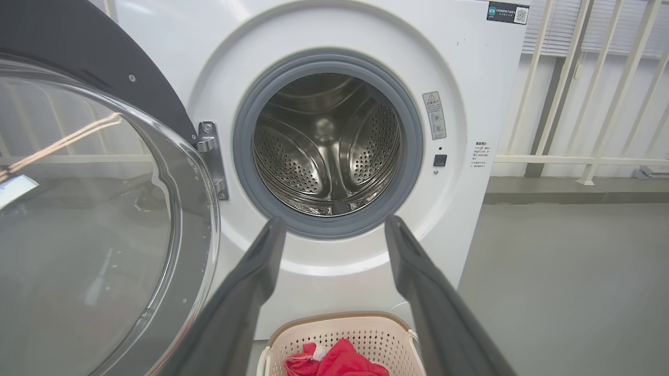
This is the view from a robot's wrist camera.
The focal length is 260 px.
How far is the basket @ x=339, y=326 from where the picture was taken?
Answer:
about 0.518 metres
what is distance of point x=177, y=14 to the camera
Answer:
about 0.333 metres
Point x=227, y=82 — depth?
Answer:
about 0.384 metres
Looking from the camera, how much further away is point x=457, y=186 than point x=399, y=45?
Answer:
about 0.082 metres
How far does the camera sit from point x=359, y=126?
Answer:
about 0.739 metres
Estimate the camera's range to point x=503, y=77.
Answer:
about 0.392 metres
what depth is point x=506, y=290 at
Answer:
about 0.775 metres
